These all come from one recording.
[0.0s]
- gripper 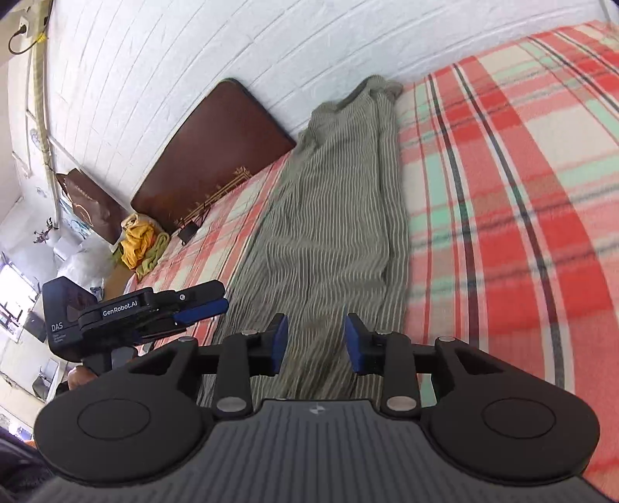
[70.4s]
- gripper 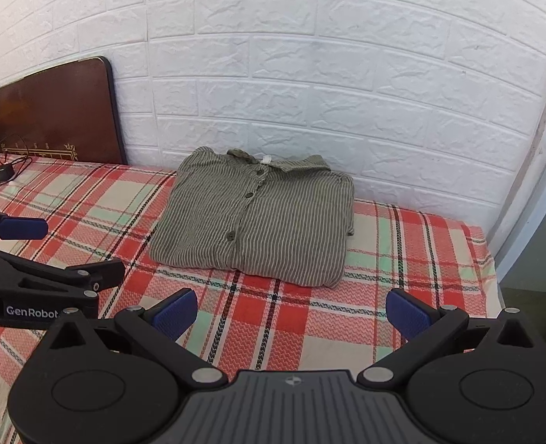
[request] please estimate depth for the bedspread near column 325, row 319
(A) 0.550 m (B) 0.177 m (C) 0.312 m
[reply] (C)
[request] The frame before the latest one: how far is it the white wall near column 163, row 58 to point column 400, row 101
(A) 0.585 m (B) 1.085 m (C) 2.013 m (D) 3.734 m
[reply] (A)
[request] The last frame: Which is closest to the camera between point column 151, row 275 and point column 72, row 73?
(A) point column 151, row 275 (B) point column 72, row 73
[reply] (A)
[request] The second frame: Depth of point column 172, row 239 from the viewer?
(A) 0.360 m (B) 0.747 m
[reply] (A)
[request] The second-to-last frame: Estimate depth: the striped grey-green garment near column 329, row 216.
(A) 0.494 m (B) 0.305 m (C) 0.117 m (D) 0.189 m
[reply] (B)
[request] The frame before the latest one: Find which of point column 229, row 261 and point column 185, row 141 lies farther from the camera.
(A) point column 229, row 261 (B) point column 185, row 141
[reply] (B)
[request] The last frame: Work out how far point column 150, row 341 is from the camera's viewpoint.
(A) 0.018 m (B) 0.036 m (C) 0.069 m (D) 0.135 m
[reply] (C)
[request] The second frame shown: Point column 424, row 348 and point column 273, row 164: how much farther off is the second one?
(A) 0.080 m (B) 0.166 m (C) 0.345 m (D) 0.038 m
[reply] (C)
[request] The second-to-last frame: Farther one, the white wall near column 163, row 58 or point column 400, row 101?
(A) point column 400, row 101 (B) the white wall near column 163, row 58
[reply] (B)
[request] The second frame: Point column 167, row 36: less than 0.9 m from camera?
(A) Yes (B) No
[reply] (A)
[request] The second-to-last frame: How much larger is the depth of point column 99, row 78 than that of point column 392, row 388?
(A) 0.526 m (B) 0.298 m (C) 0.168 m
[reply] (A)
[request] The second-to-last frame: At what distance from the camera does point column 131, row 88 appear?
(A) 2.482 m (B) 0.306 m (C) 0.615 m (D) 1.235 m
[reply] (C)
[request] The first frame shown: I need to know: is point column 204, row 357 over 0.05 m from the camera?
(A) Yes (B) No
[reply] (A)
